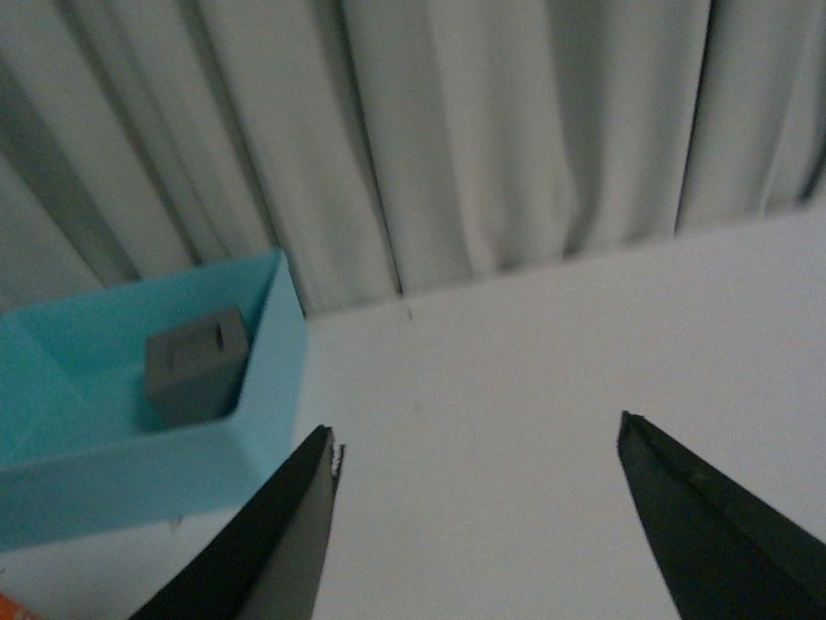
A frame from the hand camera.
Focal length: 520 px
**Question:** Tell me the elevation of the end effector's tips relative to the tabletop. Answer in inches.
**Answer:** 10.3

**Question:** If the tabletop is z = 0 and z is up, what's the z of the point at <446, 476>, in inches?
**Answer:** 0.0

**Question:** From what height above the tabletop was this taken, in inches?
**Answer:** 13.5

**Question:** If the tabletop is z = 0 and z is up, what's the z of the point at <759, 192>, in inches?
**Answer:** 0.9

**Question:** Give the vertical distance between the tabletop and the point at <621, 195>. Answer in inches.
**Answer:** 2.3

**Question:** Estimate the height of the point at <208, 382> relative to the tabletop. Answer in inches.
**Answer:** 2.7

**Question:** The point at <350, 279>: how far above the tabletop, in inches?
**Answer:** 1.2

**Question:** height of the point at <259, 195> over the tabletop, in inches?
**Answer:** 5.8

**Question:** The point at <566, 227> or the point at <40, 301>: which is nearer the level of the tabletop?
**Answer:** point at <566, 227>

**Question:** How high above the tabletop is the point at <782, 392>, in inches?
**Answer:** 0.0

